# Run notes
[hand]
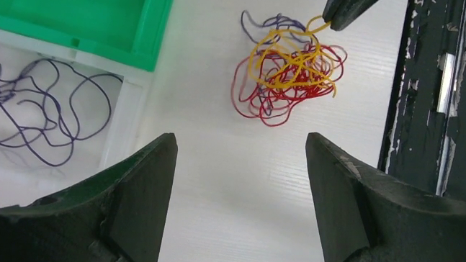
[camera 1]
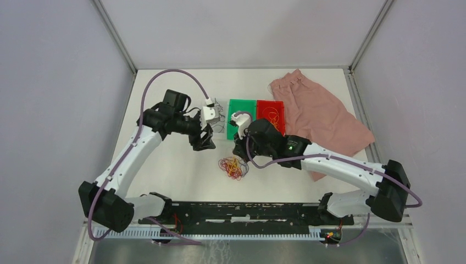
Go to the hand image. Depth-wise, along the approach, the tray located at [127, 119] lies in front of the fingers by ten centimetres.
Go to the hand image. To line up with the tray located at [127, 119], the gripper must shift left.
